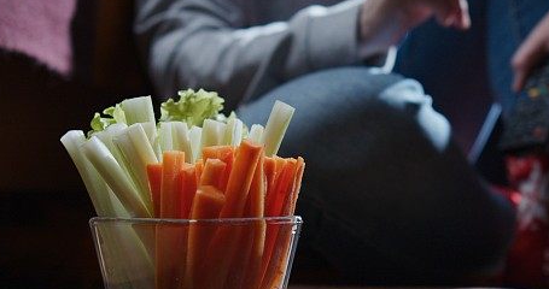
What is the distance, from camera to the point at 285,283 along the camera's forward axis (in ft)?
1.45

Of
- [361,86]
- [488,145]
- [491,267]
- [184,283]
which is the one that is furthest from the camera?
[488,145]

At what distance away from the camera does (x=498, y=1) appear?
0.91 meters

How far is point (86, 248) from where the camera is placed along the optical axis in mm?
956

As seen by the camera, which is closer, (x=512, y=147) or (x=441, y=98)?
(x=512, y=147)

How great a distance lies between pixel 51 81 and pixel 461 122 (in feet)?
1.59

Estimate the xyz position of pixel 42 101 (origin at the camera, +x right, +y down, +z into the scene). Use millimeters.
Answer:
(-235, -44, 862)

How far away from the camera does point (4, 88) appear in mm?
811

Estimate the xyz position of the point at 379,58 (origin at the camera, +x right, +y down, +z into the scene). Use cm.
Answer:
(10, -8, 79)

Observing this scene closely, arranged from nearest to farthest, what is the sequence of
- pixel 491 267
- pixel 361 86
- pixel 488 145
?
1. pixel 361 86
2. pixel 491 267
3. pixel 488 145

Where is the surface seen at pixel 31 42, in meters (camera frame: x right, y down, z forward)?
(-0.22, -0.09, 0.75)

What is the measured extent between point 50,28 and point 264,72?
20 cm

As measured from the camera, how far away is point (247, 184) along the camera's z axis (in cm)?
42

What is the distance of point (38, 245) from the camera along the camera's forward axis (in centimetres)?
101

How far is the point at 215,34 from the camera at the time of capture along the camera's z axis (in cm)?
82

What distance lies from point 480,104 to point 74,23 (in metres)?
0.49

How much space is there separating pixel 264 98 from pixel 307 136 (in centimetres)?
6

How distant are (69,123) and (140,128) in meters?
0.49

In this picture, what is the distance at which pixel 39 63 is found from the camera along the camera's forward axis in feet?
2.49

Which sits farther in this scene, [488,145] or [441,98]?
[488,145]

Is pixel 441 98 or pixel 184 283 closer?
pixel 184 283

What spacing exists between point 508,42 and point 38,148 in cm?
52

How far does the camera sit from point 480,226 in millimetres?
799
